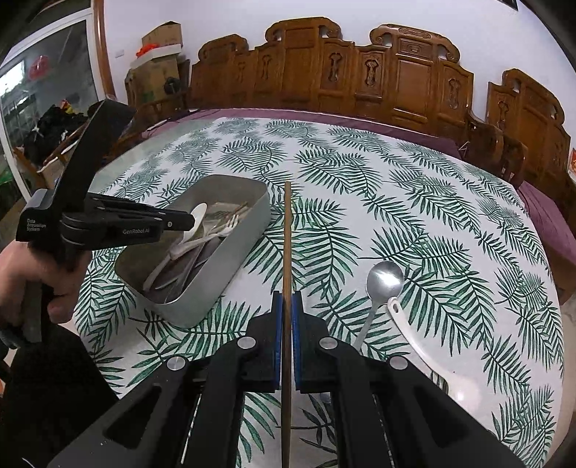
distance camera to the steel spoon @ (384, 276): 0.220 m.
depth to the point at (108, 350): 0.178 m.
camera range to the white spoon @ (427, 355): 0.170 m.
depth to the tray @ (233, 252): 0.245 m.
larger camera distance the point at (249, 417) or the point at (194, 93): The point at (194, 93).
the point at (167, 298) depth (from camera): 0.232 m.
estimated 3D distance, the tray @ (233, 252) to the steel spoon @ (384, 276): 0.167 m.
